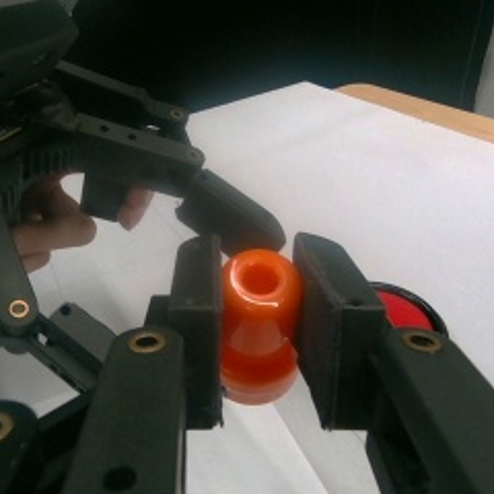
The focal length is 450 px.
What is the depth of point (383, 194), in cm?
35.2
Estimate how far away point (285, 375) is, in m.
0.096
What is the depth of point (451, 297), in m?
0.254
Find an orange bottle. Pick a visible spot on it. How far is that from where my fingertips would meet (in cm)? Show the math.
Where the fingertips would meet: pixel (252, 272), depth: about 11.2 cm
Orange bottle: pixel (262, 283), depth: about 9.6 cm
Ahead = object depth - fingertip depth = 9.6 - 11.2 = -1.6 cm
Right of the fingertips: about 0.1 cm
Down from the fingertips: about 0.1 cm
Straight-line distance = sqrt(ahead^2 + right^2 + down^2) = sqrt((-1.6)^2 + 0.1^2 + 0.1^2) = 1.6 cm
